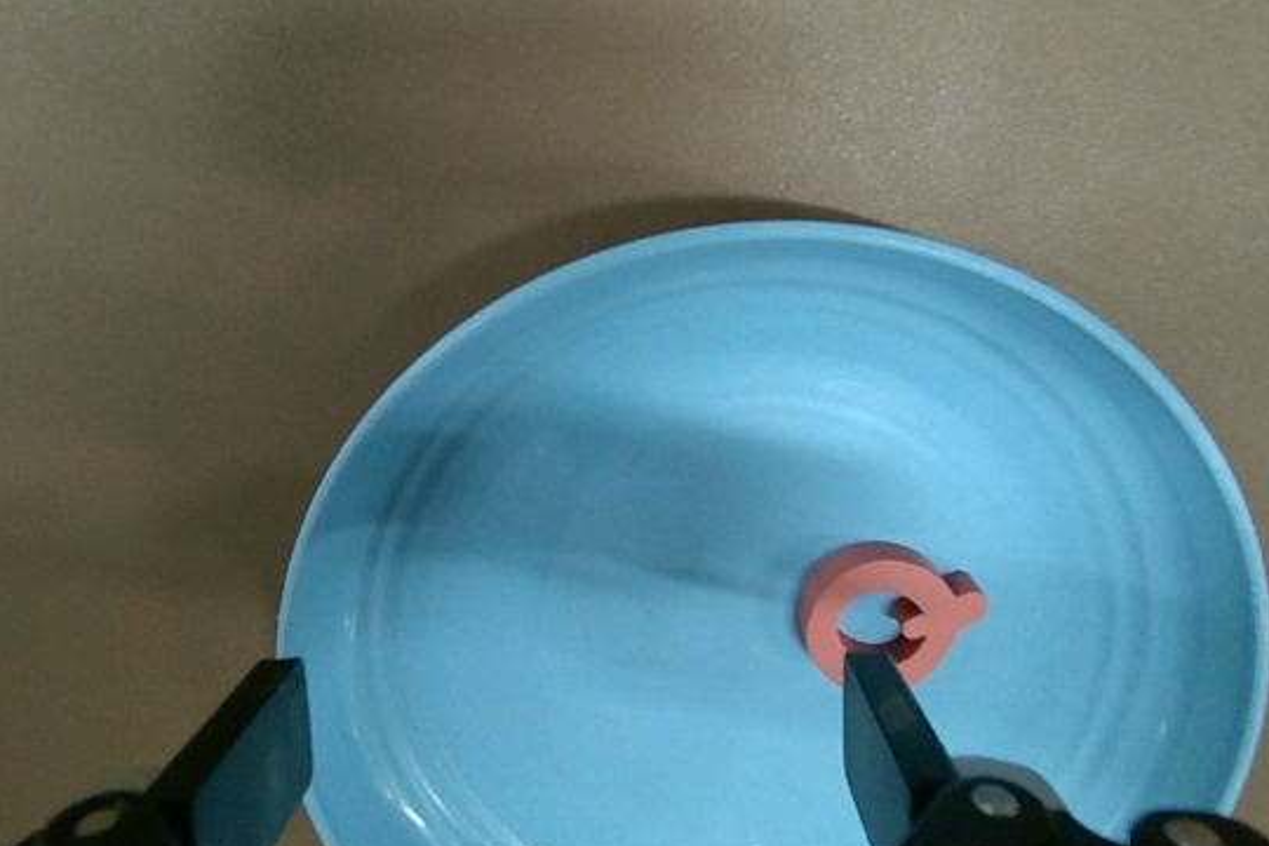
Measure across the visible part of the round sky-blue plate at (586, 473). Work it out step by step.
True size ≈ 18.3 cm
Edge pixels: (292, 559), (1260, 559)
Size in the image = 1260 − 292 = 968 px
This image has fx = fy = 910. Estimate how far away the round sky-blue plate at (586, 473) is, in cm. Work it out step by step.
Depth = focal length × true size / size in the image = 910 × 18.3 / 968 = 17.2 cm
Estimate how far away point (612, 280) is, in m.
0.17
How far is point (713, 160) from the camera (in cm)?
17.9
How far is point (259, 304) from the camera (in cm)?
18.7
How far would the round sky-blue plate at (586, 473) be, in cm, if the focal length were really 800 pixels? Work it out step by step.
Depth = focal length × true size / size in the image = 800 × 18.3 / 968 = 15.1 cm
